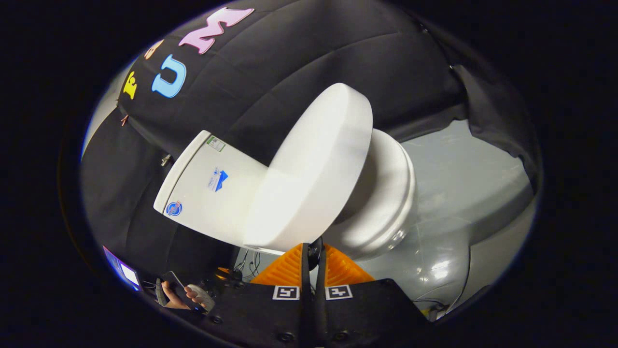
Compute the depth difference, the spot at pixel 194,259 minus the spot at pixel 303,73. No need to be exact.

334 millimeters

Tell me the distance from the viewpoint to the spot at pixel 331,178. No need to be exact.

107 millimeters

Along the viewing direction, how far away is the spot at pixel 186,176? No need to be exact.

352 millimeters

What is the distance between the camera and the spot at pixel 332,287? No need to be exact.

66 millimeters

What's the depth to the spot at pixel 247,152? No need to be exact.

854 millimeters

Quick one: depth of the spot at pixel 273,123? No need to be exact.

659 millimeters

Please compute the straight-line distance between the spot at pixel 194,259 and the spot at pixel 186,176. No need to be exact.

968 millimeters

